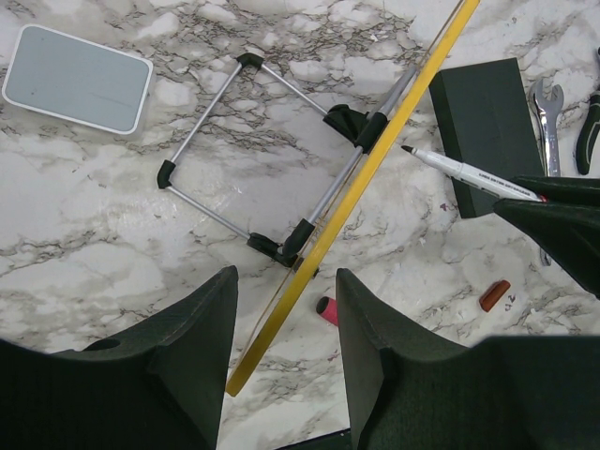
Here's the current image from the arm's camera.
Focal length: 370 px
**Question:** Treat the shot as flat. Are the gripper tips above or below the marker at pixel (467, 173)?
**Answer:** below

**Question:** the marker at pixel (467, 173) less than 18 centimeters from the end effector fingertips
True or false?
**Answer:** true

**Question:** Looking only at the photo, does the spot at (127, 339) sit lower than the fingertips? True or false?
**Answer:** true

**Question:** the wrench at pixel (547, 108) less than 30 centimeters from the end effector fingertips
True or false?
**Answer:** false

